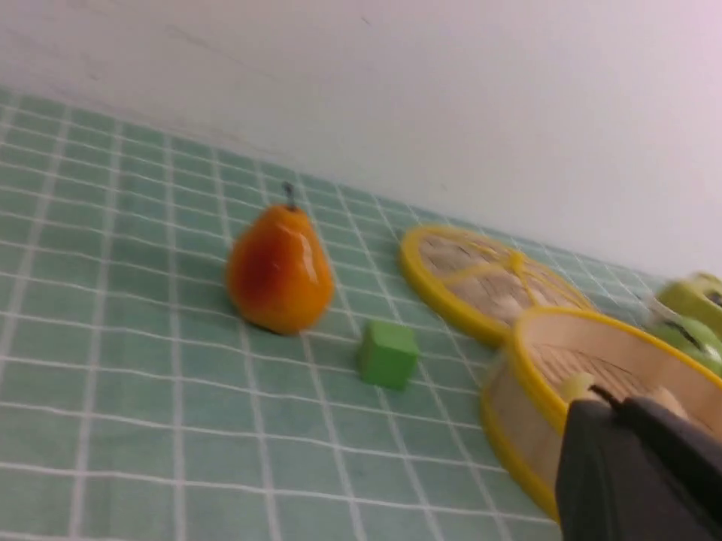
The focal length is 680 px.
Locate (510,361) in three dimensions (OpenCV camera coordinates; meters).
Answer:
(0.105, 0.064, 0.480)

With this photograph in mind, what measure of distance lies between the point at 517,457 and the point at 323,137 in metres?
0.443

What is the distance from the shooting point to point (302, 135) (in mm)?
763

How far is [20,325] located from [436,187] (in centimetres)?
53.9

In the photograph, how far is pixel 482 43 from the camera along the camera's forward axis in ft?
2.477

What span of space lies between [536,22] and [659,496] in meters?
0.750

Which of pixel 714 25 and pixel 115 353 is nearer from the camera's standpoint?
pixel 115 353

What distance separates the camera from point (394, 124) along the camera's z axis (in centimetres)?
78.0

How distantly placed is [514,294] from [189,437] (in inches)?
14.22

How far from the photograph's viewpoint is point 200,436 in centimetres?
38.0

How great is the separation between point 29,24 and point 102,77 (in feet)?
0.255

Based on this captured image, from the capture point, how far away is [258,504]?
0.355 meters

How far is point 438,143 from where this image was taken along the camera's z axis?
805 millimetres

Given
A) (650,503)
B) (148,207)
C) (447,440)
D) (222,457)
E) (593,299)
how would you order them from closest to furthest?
(650,503), (222,457), (447,440), (148,207), (593,299)

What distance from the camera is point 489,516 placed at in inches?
16.39

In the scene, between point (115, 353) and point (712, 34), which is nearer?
point (115, 353)

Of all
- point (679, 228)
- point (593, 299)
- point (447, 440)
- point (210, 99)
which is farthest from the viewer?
point (679, 228)

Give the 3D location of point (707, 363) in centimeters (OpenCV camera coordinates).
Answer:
(30.4, 8.2, 60.5)

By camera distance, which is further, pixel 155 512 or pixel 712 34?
pixel 712 34

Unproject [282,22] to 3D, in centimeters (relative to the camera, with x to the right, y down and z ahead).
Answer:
(-8.0, -25.3, 69.6)

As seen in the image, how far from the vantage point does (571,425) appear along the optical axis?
0.112 m

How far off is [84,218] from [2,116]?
0.581ft

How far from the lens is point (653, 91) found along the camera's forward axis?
0.832m
